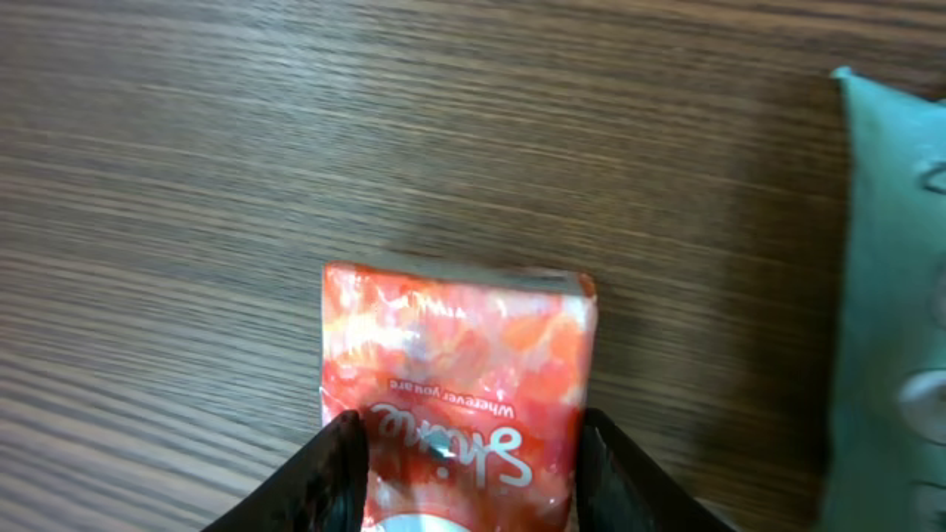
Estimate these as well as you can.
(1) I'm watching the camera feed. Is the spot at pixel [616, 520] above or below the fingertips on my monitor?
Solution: below
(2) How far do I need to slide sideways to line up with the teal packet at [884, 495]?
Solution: 7.3 centimetres to the right
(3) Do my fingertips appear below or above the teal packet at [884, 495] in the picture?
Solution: above
